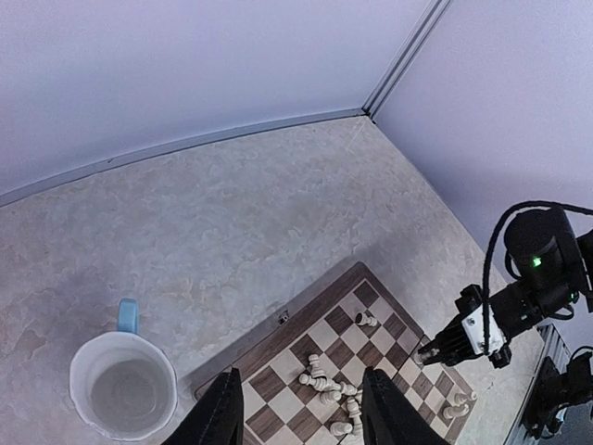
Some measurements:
What's the camera's distance to the spot at pixel (29, 244)? Answer in cm. Round it. Reply in plain English.
The spot at pixel (29, 244) sits about 31 centimeters away.

I need the actual distance from the spot at pixel (29, 244) to the spot at pixel (86, 363), not the on-screen one. Answer in cm. Round it. Reply in plain English.
Straight line: 21 centimeters.

Can you measure the spot at pixel (423, 41) to the spot at pixel (65, 323)? Answer in cm. Round it. Reply in plain English.
It comes to 85 centimeters.

In this picture, how far from the camera is the spot at pixel (86, 363)? Answer in cm. Round it. Reply in plain English.
I'd say 20 centimeters.

